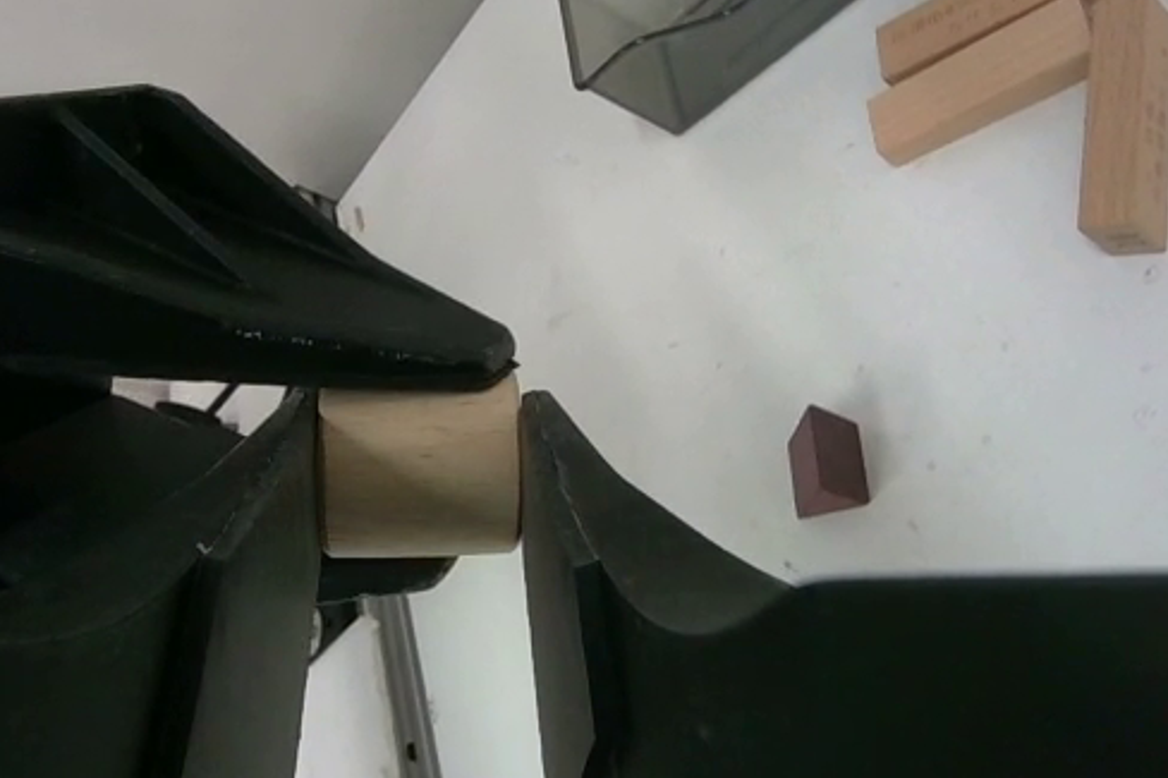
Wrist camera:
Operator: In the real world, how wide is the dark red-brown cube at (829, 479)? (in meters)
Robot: 0.024 m
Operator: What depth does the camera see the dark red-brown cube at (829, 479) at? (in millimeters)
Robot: 309 mm
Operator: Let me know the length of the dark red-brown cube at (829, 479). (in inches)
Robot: 1.4 in
